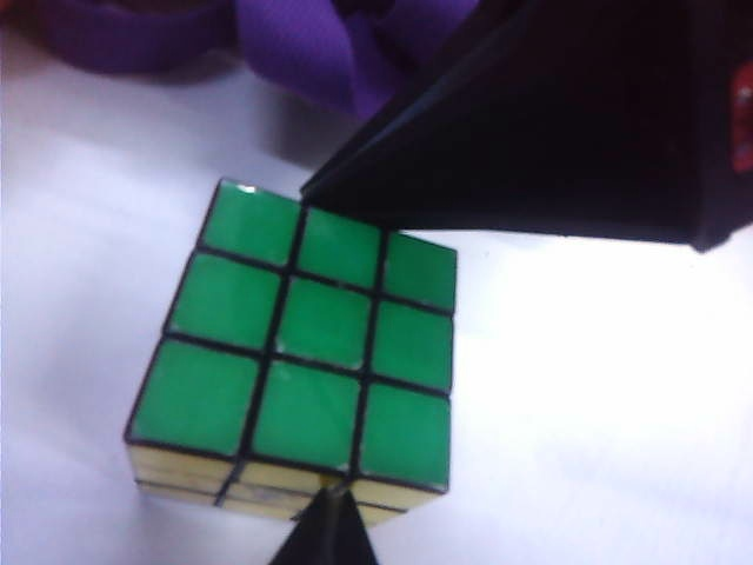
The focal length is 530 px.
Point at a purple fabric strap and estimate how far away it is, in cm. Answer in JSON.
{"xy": [325, 55], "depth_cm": 15.4}
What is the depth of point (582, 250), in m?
0.230
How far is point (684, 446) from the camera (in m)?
0.193
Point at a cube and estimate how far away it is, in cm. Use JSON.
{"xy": [299, 377], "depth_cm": 9.5}
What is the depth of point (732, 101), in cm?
8.0
